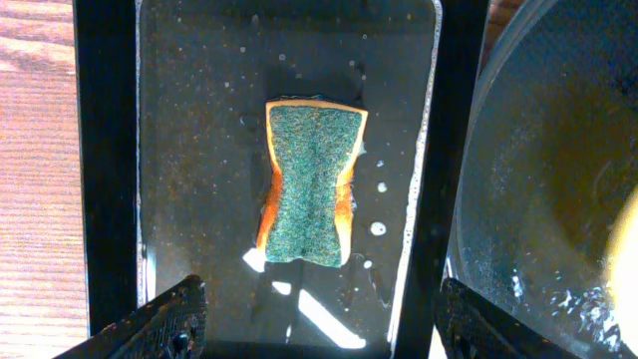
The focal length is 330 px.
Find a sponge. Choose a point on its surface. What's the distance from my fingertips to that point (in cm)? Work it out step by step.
Where the fingertips would meet: at (318, 294), depth ≈ 9.5 cm
Sponge: at (315, 128), depth ≈ 16.6 cm
Ahead = object depth - fingertip depth = 16.6 - 9.5 = 7.1 cm
Right of the fingertips ≈ -0.2 cm
Down from the fingertips ≈ -6.0 cm
Straight-line distance = √(ahead² + right² + down²) = √(7.1² + (-0.2)² + (-6.0)²) = 9.3 cm
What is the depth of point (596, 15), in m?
0.192
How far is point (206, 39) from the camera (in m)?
0.181
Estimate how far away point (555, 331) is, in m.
0.231
